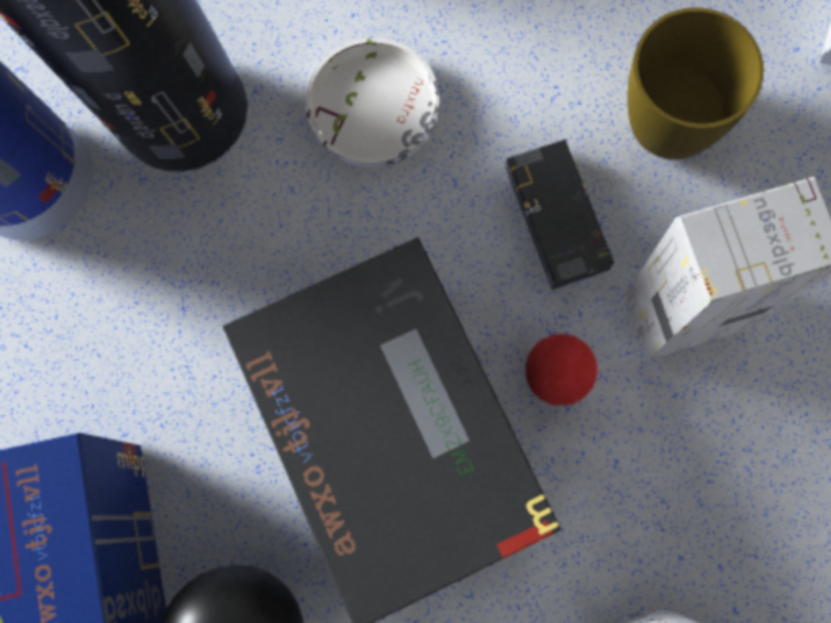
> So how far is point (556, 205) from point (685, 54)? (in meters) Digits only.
0.080
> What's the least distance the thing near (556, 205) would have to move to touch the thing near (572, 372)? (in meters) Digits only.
0.021
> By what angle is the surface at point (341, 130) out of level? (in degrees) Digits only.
0
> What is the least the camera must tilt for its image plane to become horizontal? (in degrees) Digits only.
15
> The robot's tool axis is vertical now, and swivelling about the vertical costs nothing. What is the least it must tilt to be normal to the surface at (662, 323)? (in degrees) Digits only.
90
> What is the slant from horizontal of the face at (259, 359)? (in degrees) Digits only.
0
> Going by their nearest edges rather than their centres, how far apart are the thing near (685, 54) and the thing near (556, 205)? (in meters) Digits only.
0.026
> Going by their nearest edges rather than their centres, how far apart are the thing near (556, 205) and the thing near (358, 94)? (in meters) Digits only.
0.032
